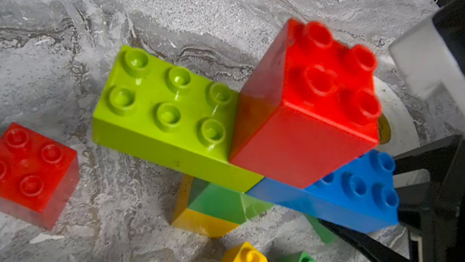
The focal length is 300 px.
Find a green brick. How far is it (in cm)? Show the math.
Position in the image: (163, 116)
Edges: (169, 167), (201, 76)
Size in pixels = sqrt((201 - 169)^2 + (167 - 76)^2) = 96 px
Real size: about 3.6 cm
Distance = focal length * real size / size in pixels = 300 * 3.6 / 96 = 11.2 cm
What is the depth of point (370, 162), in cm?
13.8
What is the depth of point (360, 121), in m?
0.087
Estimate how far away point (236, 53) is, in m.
0.270
